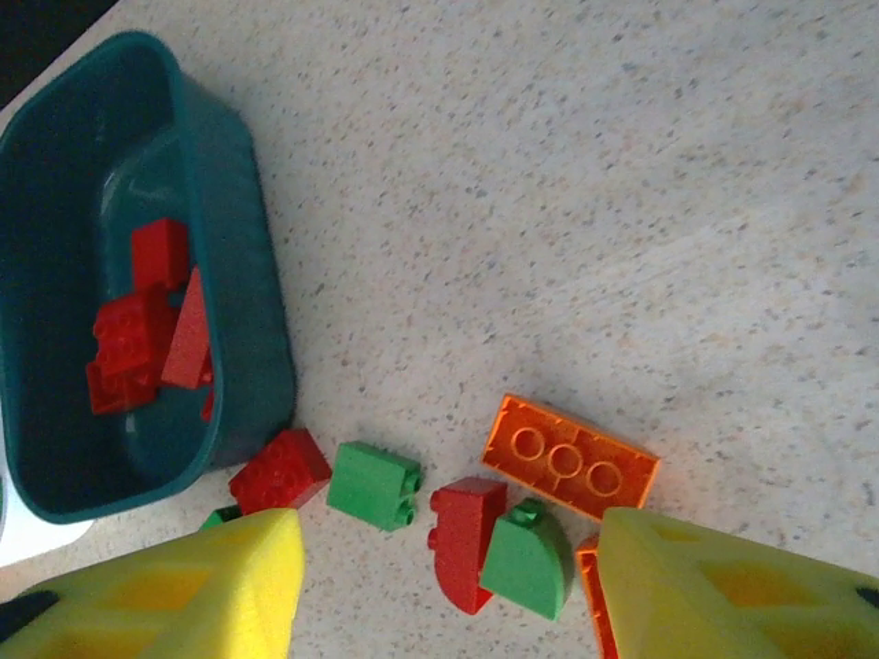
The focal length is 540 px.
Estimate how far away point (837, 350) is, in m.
0.195
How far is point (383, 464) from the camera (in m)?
0.250
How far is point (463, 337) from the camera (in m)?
0.256
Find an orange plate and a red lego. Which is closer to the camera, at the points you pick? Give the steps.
Orange plate: at (569, 456), depth ≈ 21.2 cm
Red lego: at (280, 470), depth ≈ 27.0 cm
Depths: 21.2 < 27.0
Answer: orange plate
